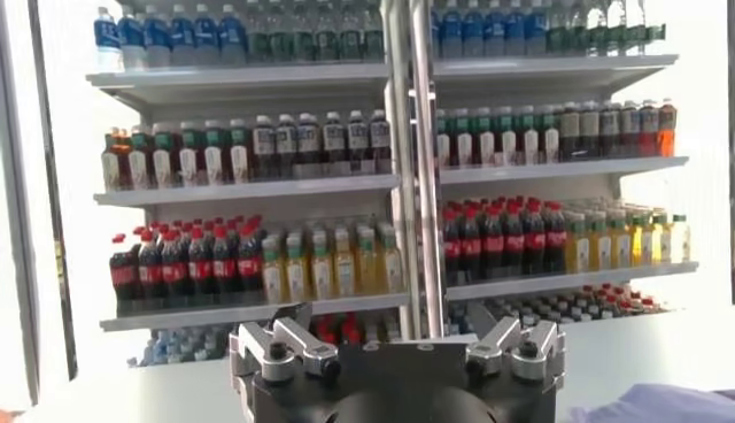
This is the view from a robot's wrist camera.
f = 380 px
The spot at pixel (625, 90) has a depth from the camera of 158.5cm.
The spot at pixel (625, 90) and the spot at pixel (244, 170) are 158.1cm apart.
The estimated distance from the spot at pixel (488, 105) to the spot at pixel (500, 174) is 43.7cm.
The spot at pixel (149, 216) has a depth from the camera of 142.3cm.
